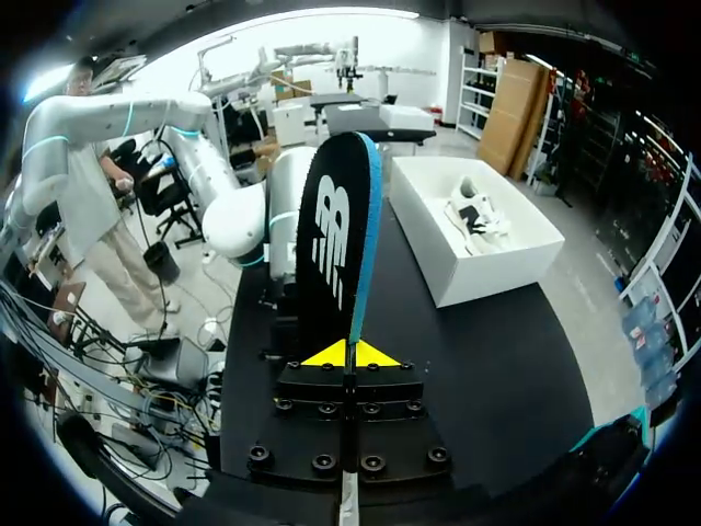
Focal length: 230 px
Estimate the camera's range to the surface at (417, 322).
I'd say 15.8 inches.
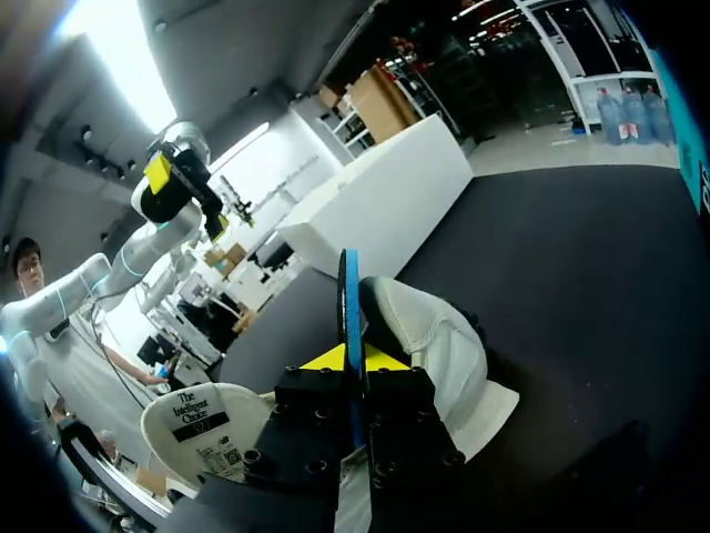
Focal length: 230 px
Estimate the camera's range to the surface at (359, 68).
I'd say 133.8 inches.
